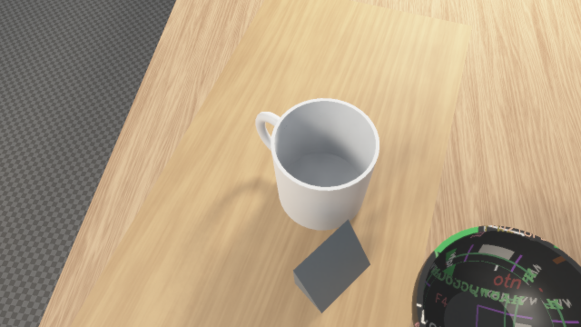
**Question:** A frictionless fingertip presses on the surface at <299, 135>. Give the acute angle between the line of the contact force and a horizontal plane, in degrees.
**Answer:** About 0 deg

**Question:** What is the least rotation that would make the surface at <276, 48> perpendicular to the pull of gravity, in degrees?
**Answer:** About 0 deg

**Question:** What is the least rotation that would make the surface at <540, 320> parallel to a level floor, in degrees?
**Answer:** About 44 deg

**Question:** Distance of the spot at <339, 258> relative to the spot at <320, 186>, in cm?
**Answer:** About 8.8 cm

